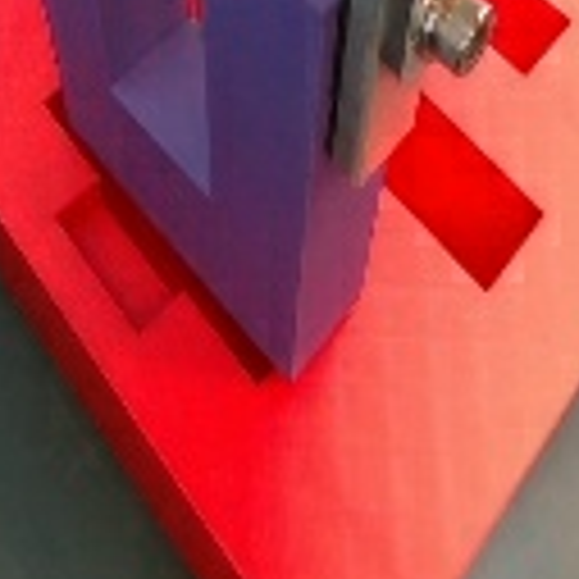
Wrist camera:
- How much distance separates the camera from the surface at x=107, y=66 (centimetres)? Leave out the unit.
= 18.7
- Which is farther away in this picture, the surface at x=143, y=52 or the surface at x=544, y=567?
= surface at x=544, y=567
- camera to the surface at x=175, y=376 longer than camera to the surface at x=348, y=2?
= yep
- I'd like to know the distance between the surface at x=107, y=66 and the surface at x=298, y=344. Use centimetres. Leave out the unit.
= 7.5
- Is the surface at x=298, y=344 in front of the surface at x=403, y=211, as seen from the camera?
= yep
